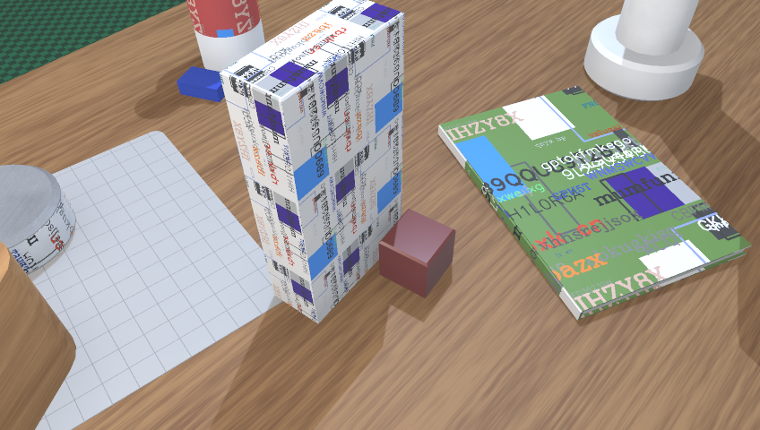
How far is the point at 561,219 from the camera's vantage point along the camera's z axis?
414mm

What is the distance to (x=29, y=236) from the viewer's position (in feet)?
1.254

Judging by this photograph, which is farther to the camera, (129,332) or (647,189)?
(647,189)

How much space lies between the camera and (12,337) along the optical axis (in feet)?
0.993

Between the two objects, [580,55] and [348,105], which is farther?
[580,55]

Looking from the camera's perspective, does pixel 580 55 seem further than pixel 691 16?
Yes

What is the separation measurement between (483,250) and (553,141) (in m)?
0.120

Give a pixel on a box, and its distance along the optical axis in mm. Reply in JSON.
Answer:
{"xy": [323, 147], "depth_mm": 289}

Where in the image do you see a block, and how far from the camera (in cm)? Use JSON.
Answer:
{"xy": [202, 84], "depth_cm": 52.2}

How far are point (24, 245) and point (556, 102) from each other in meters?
0.406

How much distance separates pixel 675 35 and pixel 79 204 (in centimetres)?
48.3

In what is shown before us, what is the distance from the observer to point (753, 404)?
332 millimetres

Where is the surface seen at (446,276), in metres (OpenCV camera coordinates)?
(0.044, 0.040, 0.395)

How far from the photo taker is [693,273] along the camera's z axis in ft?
1.285

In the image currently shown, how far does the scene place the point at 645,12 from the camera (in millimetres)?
483

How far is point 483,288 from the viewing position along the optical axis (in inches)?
15.25

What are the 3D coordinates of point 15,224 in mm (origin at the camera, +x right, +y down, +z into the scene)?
(-231, 6, 384)

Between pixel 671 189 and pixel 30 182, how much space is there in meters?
0.446

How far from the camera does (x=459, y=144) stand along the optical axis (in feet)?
1.538
